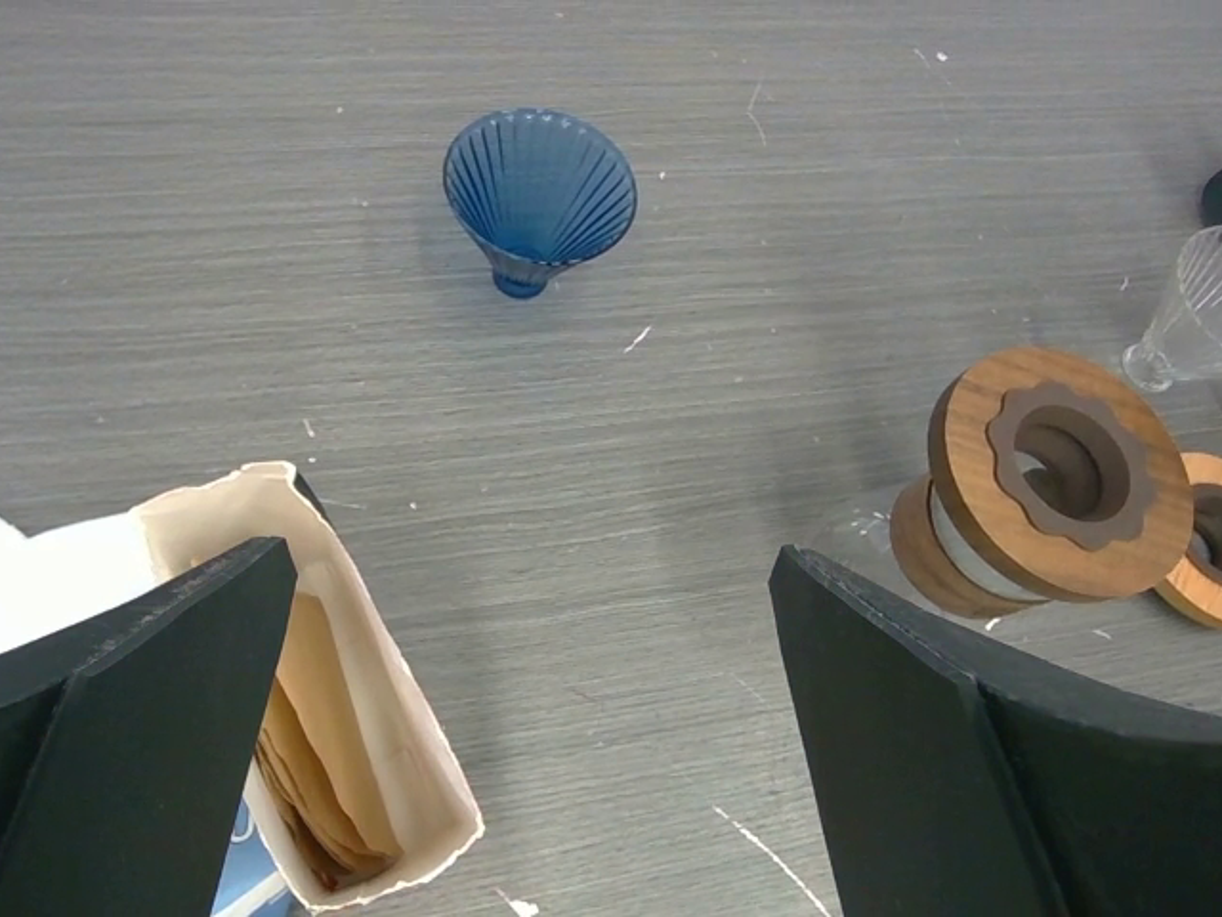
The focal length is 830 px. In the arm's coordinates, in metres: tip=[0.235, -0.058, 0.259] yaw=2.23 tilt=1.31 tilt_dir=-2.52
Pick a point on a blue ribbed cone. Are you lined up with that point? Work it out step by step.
Blue ribbed cone: at (537, 170)
Going straight down, the gripper lands at: (456, 733)
Gap right in the picture ≈ 0.026 m
Gap up in the picture ≈ 0.272 m
Picture right, in the arm's axes = (cos(yaw), sin(yaw)) = (cos(2.23), sin(2.23)) = (-0.612, 0.790)
Picture up, in the arm's axes = (-sin(yaw), cos(yaw)) = (-0.790, -0.612)
Move = gap right × picture right + gap up × picture up = 0.026 × (-0.612, 0.790) + 0.272 × (-0.790, -0.612) = (-0.231, -0.146) m
Target = tip + move = (0.235, -0.058) + (-0.231, -0.146) = (0.004, -0.204) m
Distance to move = √((-0.231)² + (-0.146)²) = 0.273 m
Lined up (within 0.02 m)? 0.273 ≥ 0.02, so no
